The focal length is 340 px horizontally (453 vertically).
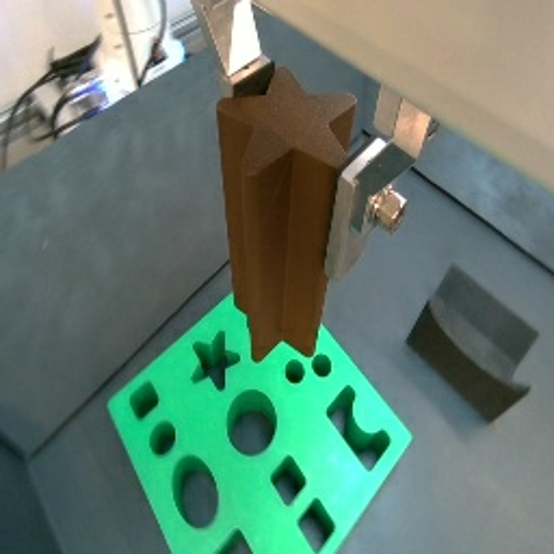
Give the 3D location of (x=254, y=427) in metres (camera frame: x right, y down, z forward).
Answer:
(-0.019, 0.130, 0.398)

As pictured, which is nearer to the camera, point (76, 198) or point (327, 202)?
point (327, 202)

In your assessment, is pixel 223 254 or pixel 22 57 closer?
pixel 223 254

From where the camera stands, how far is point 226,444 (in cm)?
34.8

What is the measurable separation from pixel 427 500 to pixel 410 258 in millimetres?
262

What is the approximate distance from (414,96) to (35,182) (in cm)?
41.2

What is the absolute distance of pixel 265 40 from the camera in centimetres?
49.9

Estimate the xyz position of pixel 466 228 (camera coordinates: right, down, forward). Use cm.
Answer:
(32.2, -6.3, 55.3)

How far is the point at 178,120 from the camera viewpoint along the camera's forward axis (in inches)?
17.88

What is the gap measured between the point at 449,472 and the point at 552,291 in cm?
28.5

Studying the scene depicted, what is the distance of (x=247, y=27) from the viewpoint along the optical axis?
5.13 inches

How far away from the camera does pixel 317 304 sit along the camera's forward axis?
0.480 feet

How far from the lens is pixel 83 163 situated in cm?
39.1

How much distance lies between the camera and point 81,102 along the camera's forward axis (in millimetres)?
629

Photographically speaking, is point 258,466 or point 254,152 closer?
point 254,152

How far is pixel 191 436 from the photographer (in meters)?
0.352

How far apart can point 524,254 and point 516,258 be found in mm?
17
